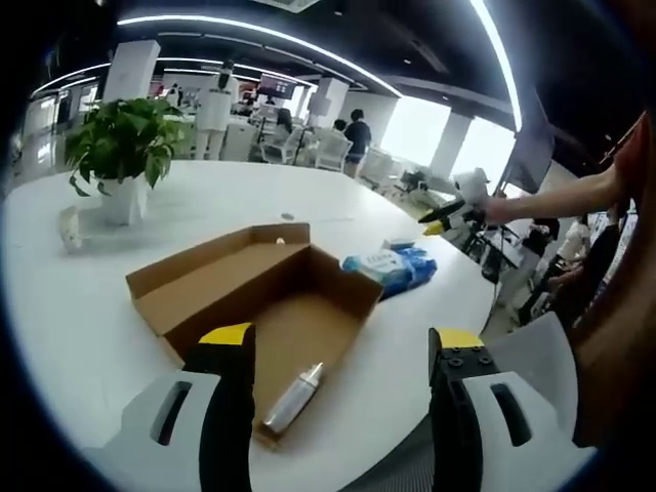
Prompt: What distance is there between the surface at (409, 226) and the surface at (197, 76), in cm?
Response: 658.4 cm

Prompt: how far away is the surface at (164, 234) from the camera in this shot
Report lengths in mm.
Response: 381 mm

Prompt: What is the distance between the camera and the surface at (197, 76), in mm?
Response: 3714 mm

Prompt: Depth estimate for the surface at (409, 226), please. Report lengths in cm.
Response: 93.5 cm

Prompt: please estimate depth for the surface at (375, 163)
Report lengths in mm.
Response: 3781 mm

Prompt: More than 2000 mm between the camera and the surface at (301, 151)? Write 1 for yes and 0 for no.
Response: 1

